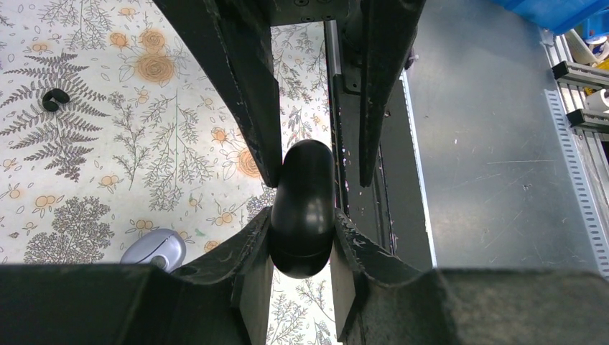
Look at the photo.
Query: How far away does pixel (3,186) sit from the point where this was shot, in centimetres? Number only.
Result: 30.4
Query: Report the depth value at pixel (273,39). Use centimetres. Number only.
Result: 45.4
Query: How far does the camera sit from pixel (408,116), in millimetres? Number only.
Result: 487
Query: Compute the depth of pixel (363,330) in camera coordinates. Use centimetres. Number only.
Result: 6.4
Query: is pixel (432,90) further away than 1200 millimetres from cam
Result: no
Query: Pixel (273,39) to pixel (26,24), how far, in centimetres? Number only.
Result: 29.4
